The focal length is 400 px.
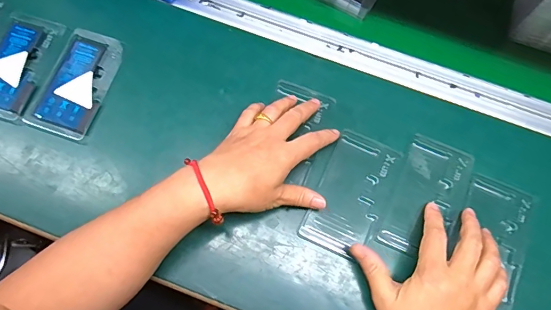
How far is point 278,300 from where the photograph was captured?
0.391 meters

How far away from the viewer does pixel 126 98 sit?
451 mm

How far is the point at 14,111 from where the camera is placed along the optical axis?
434 millimetres

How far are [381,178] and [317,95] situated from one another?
11.7 cm

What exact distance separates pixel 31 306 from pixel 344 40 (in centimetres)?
42.4

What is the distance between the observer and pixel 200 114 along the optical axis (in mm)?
453

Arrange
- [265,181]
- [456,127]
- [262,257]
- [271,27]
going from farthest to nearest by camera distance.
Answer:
[271,27], [456,127], [262,257], [265,181]

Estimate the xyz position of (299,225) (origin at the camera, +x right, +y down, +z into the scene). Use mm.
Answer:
(25, 73, 413)

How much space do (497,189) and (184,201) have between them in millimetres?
328

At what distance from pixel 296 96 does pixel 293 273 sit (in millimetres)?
191

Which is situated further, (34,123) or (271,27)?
(271,27)

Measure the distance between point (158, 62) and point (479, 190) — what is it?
1.268 feet

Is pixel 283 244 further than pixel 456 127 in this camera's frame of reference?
No

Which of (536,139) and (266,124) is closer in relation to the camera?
(266,124)

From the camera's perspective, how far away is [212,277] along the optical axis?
39.4 cm

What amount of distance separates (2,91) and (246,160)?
29.7 centimetres

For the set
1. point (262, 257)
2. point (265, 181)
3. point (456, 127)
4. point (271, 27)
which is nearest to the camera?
point (265, 181)

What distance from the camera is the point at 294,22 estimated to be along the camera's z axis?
498 millimetres

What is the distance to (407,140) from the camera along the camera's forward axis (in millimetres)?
439

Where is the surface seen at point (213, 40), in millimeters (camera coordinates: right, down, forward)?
(-74, -138, 481)

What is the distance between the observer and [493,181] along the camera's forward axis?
0.432 meters

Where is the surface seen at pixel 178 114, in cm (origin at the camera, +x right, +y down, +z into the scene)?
(-11.0, -4.6, 45.3)

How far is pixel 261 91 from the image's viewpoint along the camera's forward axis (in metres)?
0.456
